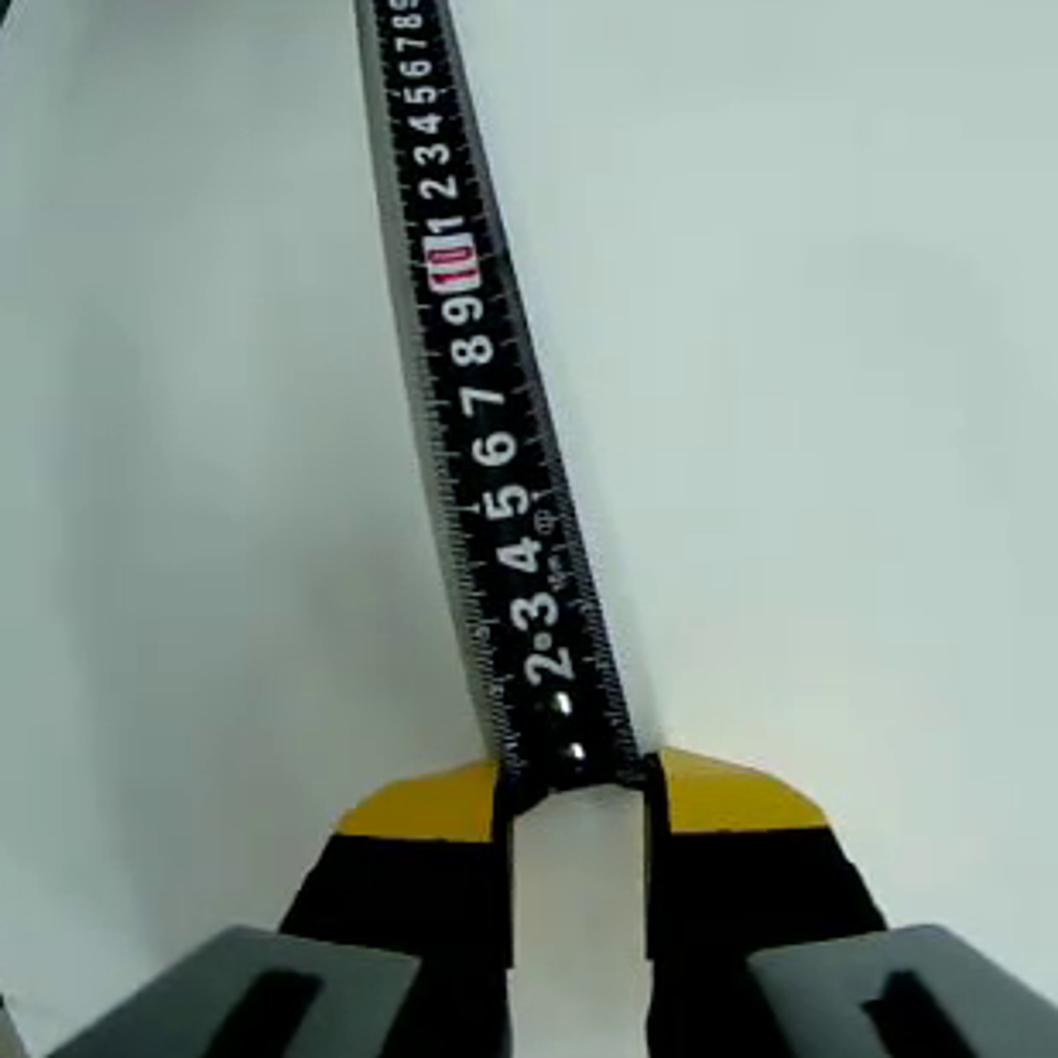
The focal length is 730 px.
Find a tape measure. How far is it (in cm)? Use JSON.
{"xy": [511, 535], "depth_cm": 12.2}
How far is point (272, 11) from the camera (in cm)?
18.6
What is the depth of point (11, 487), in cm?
14.5
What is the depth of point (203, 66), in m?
0.181
